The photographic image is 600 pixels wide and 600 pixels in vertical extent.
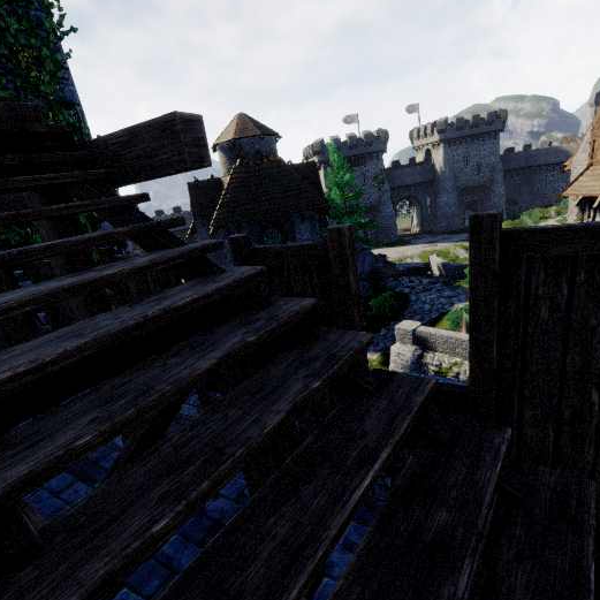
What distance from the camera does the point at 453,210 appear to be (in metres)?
62.9

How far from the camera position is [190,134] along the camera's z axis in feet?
9.39

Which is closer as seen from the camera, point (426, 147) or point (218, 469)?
point (218, 469)

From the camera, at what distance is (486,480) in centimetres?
142

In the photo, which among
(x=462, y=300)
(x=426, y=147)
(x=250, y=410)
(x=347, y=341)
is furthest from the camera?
(x=426, y=147)

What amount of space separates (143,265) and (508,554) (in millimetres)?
2080

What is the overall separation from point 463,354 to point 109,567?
17671 mm

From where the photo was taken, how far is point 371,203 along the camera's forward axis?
6161cm

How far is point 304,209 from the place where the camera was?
74.5 feet

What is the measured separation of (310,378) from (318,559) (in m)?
0.71

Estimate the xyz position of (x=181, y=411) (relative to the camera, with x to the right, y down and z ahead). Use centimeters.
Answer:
(-153, 145, 468)

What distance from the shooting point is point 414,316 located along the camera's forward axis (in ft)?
70.7

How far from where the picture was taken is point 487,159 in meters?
62.5

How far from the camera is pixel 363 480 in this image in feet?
4.21

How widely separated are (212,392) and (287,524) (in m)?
3.21

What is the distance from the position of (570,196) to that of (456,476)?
22821mm

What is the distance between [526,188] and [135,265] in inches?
3052

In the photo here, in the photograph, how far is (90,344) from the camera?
1463 millimetres

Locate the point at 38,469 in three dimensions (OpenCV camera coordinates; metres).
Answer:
(-0.76, 0.49, 1.04)

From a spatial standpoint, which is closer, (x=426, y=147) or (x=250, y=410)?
(x=250, y=410)

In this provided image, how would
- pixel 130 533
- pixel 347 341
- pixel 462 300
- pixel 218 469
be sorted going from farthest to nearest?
pixel 462 300 → pixel 347 341 → pixel 218 469 → pixel 130 533

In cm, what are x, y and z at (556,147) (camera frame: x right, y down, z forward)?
(4117, -2422, 6070)

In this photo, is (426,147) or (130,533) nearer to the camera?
(130,533)
